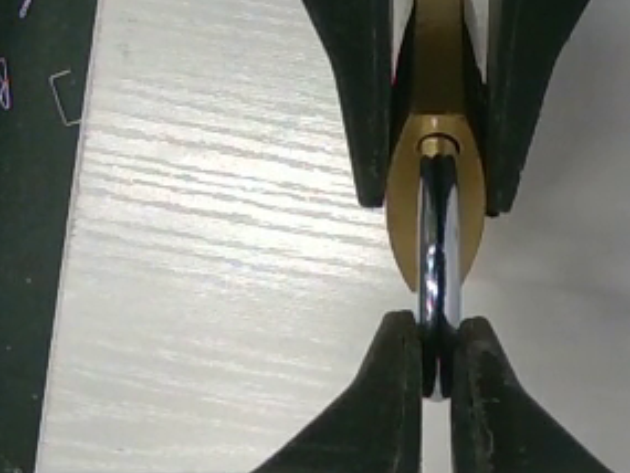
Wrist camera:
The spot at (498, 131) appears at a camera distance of 136mm.
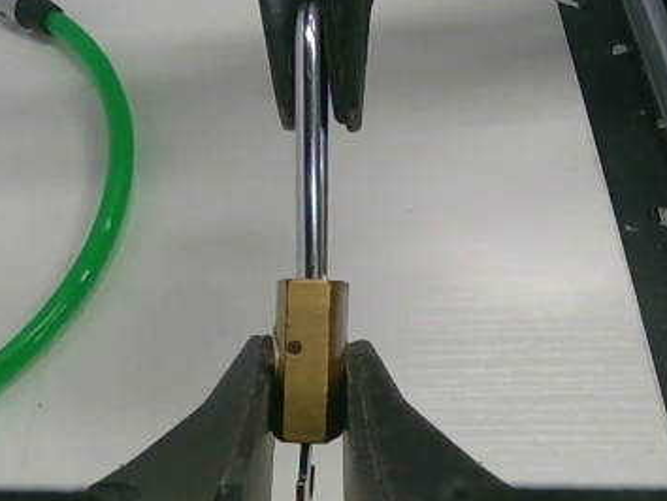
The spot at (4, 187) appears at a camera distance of 350mm.
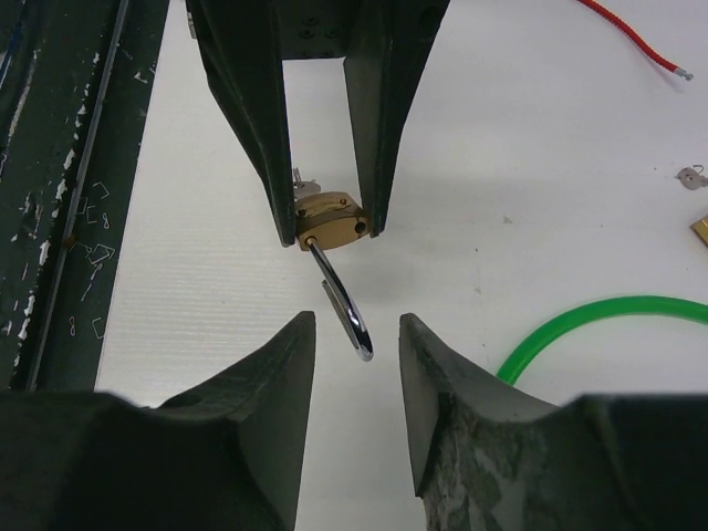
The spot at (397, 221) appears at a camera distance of 307mm.
